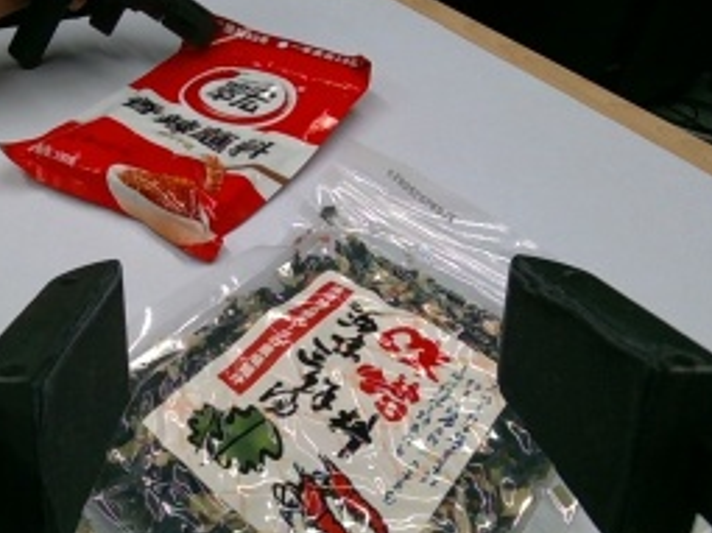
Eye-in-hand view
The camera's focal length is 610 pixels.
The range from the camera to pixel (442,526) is 0.214 m.
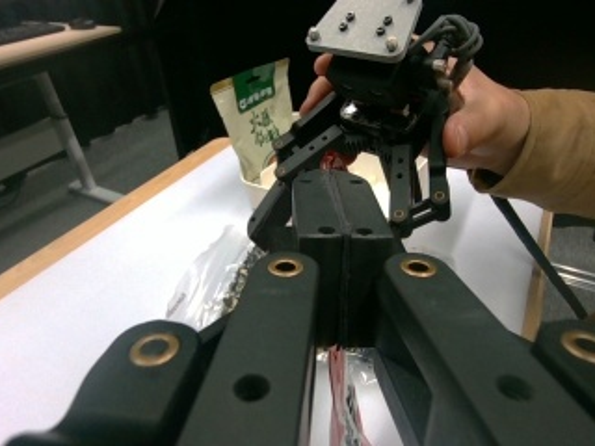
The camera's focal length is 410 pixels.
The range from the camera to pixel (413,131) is 0.230 m.
